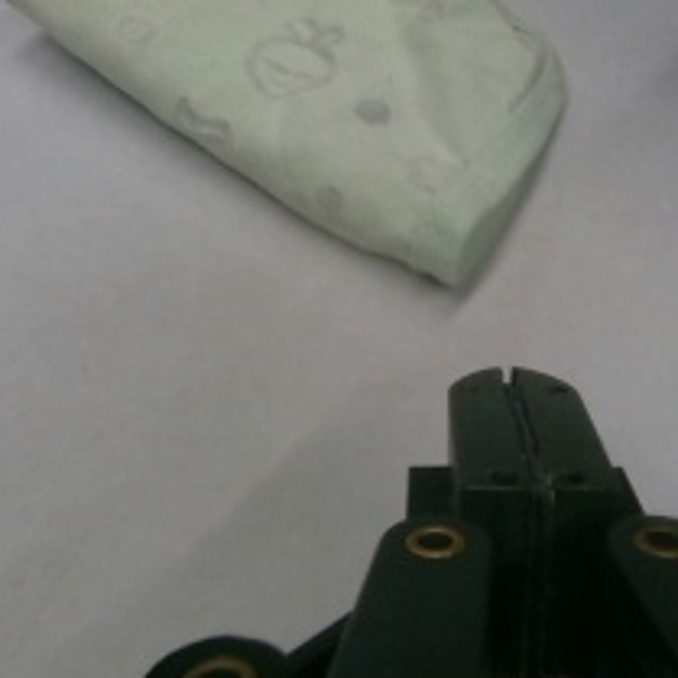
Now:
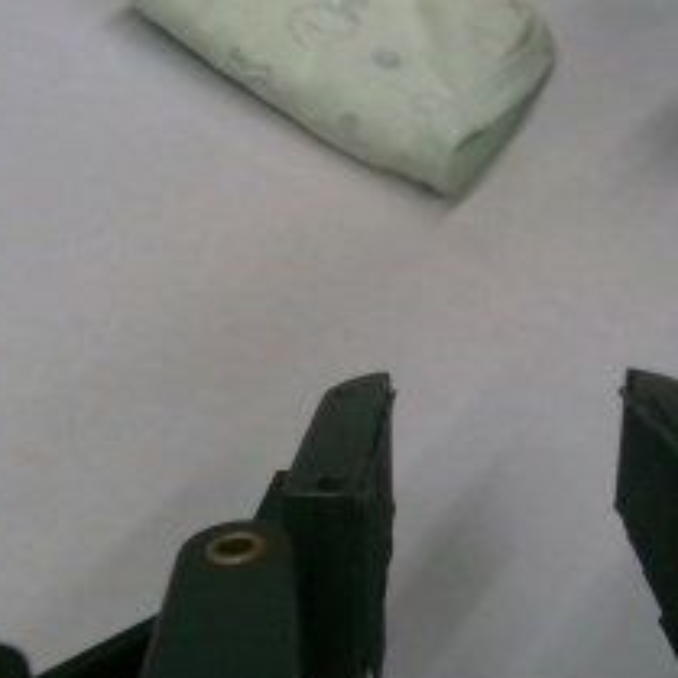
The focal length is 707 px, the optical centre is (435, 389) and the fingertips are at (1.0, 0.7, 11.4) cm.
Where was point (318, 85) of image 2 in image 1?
[289, 148]
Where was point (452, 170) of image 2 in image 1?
[462, 261]
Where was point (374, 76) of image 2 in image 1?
[359, 135]
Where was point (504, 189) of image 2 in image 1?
[521, 275]
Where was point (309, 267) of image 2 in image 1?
[292, 393]
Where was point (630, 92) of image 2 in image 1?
[658, 138]
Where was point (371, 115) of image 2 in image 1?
[358, 189]
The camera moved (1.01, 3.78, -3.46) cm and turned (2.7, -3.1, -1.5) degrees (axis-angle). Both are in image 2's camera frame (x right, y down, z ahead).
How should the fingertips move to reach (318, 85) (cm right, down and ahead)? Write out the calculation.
Same point in image 1: (289, 148)
Lens distortion: small
With the camera's turn undone = (289, 148) rotated by (-2.7, 3.1, 1.5) degrees = (336, 184)
Shift in y = 184 - 85 = 99 px
Pixels from centre = 184 - 389 = -205 px
Depth = (focal length * move down - pixels from centre * move ahead) / shift = (707 * 3.78 - (-205) * (-3.46)) / 99 = (2672.46 - 709.3) / 99 = 1963.16 / 99 = 19.8 cm
Right of the camera = (x - centre x) * depth / focal length = (318 - 435) * 19.8 / 707 = -3.3 cm
Down from the camera = (y - centre y) * depth / focal length = (85 - 389) * 19.8 / 707 = -8.5 cm
Offset = (right, down, depth) - fingertips = (-3.3, -8.5, 19.8) - (1.0, 0.7, 11.4) = (-4.3, -9.2, 8.4) cm
Between the fingers? no
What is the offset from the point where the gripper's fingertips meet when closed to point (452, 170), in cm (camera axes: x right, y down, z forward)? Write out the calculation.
Same point in image 1: (462, 261)
Lens distortion: small
With the camera's turn undone = (462, 261) rotated by (-2.7, 3.1, 1.5) degrees = (503, 296)
Shift in y = 296 - 170 = 126 px
Pixels from centre = 296 - 389 = -93 px
Depth = (focal length * move down - pixels from centre * move ahead) / shift = (707 * 3.78 - (-93) * (-3.46)) / 126 = (2672.46 - 321.78) / 126 = 2350.68 / 126 = 18.7 cm
Right of the camera = (x - centre x) * depth / focal length = (452 - 435) * 18.7 / 707 = 0.4 cm
Down from the camera = (y - centre y) * depth / focal length = (170 - 389) * 18.7 / 707 = -5.8 cm
Offset = (right, down, depth) - fingertips = (0.4, -5.8, 18.7) - (1.0, 0.7, 11.4) = (-0.6, -6.5, 7.3) cm
Between the fingers? no
